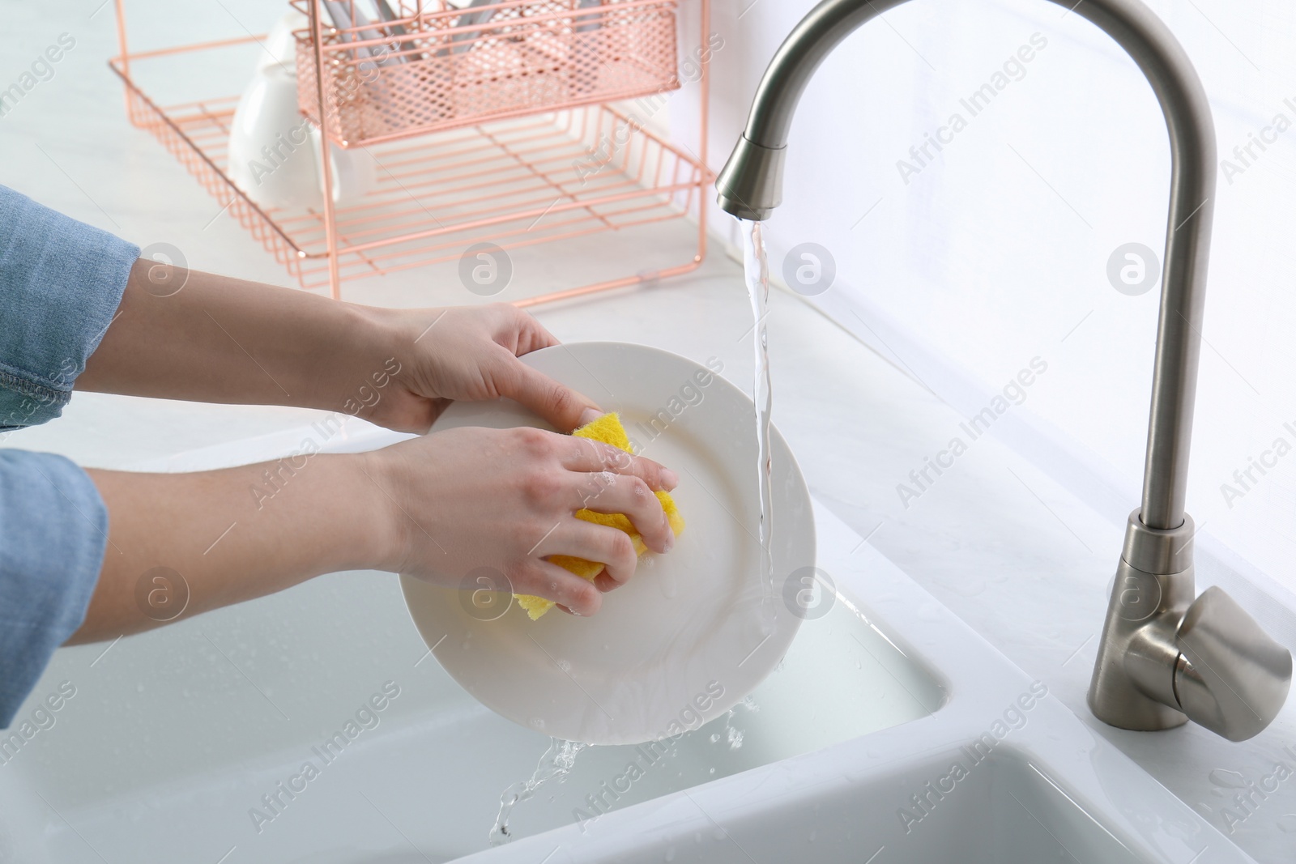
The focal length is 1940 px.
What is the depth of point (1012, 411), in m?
1.403
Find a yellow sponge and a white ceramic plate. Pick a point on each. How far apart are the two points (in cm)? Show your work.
Yellow sponge: at (613, 520), depth ≈ 106.9 cm
White ceramic plate: at (669, 595), depth ≈ 110.7 cm
Gap across the image ≈ 5.4 cm
Depth gap = 110.7 - 106.9 = 3.8 cm
Straight-line distance = sqrt(gap across the image^2 + depth gap^2) = sqrt(5.4^2 + 3.8^2) = 6.6 cm
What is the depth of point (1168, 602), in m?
1.034
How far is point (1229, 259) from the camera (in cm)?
117.8
